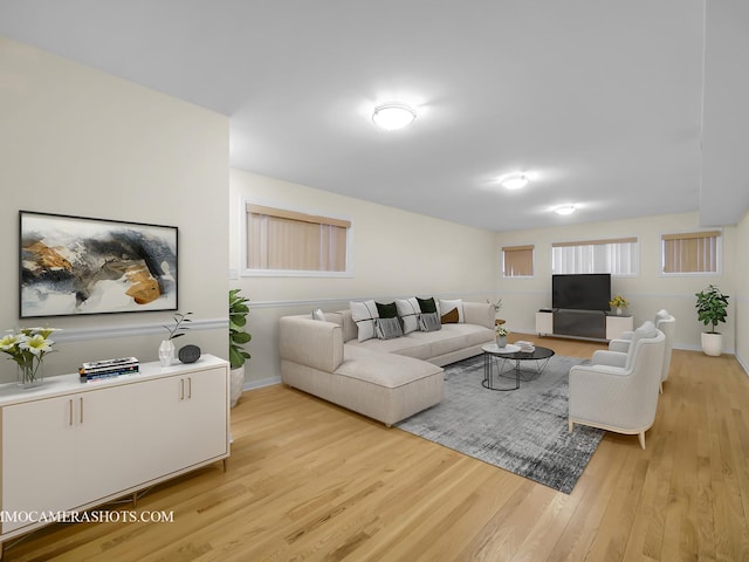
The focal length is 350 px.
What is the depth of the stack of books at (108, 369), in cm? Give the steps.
Opposite edges: (78, 374), (139, 363)
True size ≈ 35.0 cm
Apparent size = √((139 − 78)² + (374 − 363)²) = 62 px
Distance = focal length × true size ÷ apparent size = 350 × 35.0 ÷ 62 = 197.6 cm
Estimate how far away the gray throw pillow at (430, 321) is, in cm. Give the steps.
Opposite edges: (418, 322), (440, 322)
True size ≈ 33.1 cm
Apparent size = 440 − 418 = 22 px
Distance = focal length × true size ÷ apparent size = 350 × 33.1 ÷ 22 = 526.6 cm
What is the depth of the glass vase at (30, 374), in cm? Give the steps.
Opposite edges: (30, 363), (30, 389)
True size ≈ 13.0 cm
Apparent size = 389 − 363 = 26 px
Distance = focal length × true size ÷ apparent size = 350 × 13.0 ÷ 26 = 175.0 cm
